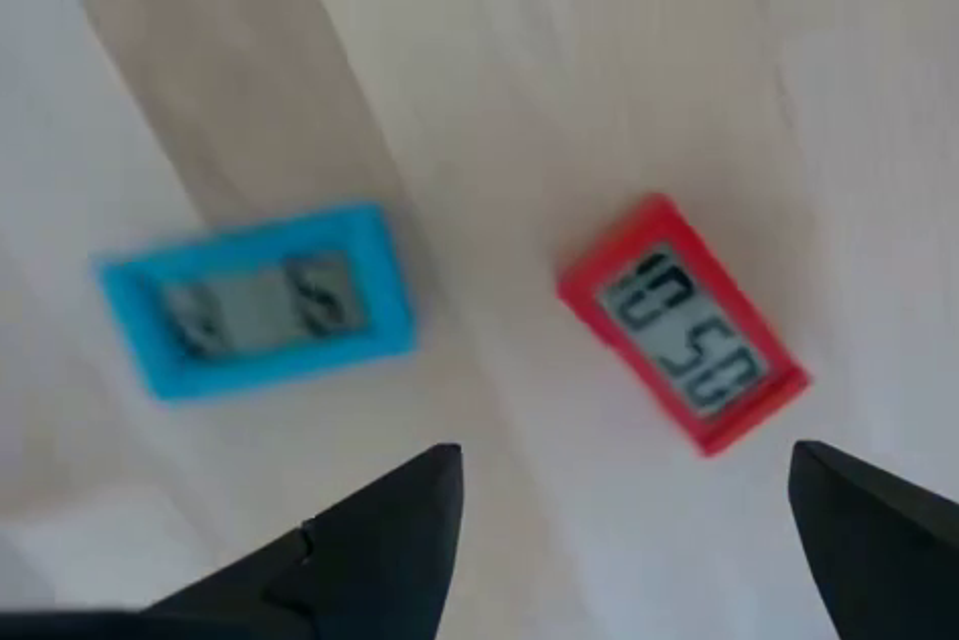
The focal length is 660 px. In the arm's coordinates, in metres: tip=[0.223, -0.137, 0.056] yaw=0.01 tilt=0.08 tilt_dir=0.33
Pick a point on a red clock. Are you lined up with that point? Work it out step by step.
Red clock: pixel (649, 289)
Spot straight below the gripper: (590, 340)
Offset right in the image ≈ 0.013 m
Offset up in the image ≈ 0.016 m
Image right, in the arm's axes = (cos(yaw), sin(yaw)) = (cos(0.01), sin(0.01)) = (1.000, 0.010)
Image up, in the arm's axes = (-sin(yaw), cos(yaw)) = (-0.010, 1.000)
Move = offset right × image right + offset up × image up = 0.013 × (1.000, 0.010) + 0.016 × (-0.010, 1.000) = (0.013, 0.016) m
Goal = tip + move = (0.223, -0.137) + (0.013, 0.016) = (0.236, -0.121) m
Distance to move = √(0.013² + 0.016²) = 0.021 m
Lined up (within 0.02 m)? 0.021 ≥ 0.02, so no
